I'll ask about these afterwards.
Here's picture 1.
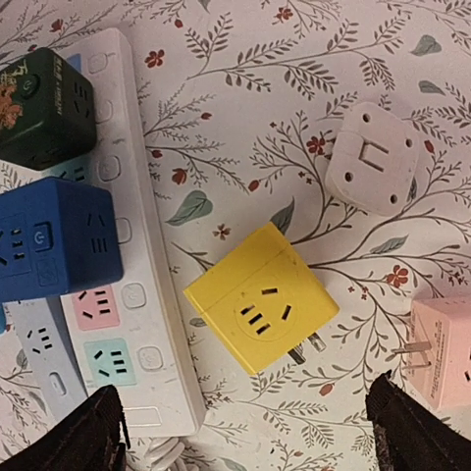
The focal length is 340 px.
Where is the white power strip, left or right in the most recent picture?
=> Left.
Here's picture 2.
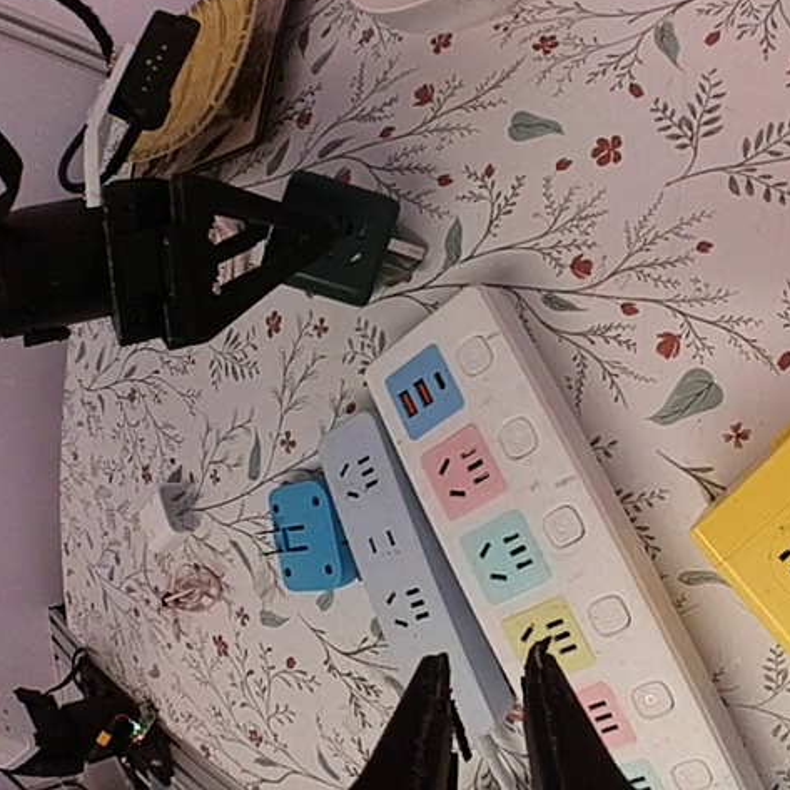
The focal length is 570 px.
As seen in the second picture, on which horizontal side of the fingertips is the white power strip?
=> Right.
